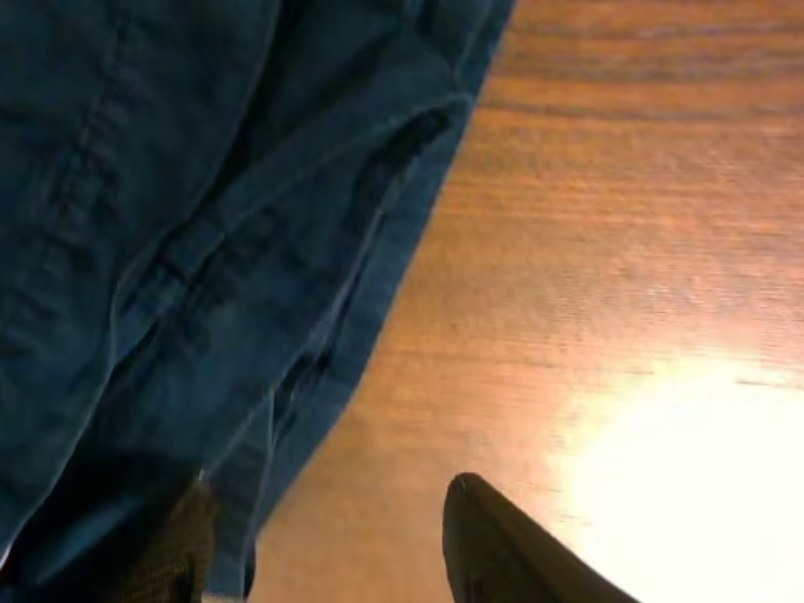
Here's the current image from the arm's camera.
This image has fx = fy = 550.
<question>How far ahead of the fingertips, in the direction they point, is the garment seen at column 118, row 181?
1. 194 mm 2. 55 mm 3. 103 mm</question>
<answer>3.</answer>
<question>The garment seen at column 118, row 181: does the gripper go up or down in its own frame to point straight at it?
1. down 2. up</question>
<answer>2.</answer>
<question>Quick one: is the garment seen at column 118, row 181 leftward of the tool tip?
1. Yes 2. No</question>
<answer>1.</answer>
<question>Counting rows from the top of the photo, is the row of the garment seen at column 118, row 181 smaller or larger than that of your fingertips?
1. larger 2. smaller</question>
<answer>2.</answer>
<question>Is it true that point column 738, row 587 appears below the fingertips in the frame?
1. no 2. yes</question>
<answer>2.</answer>
